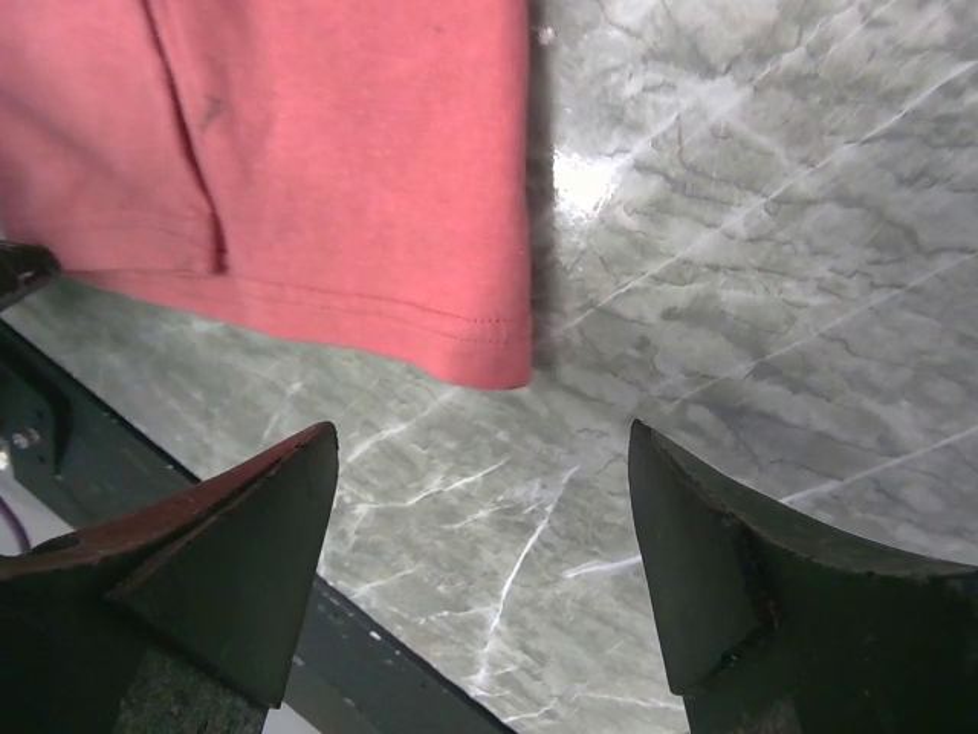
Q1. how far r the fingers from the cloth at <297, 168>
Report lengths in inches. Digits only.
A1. 4

